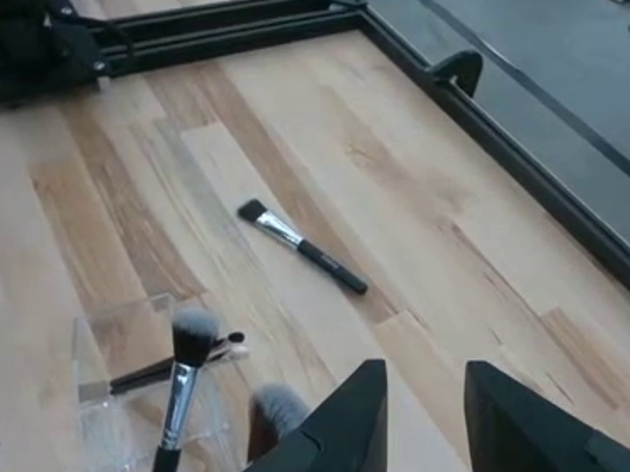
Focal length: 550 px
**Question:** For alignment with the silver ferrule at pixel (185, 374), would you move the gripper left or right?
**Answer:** I'd say left.

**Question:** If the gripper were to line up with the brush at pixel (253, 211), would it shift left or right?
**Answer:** The brush at pixel (253, 211)? left.

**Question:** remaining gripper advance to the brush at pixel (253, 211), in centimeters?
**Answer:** Approximately 35.0cm.

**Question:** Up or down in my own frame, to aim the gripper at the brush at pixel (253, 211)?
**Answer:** Go down.

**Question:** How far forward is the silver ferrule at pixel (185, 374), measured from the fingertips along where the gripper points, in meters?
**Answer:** That'd be 0.132m.

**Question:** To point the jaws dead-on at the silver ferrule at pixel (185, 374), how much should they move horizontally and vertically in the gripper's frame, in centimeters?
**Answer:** Move the gripper 9.9cm left and 7.5cm down.

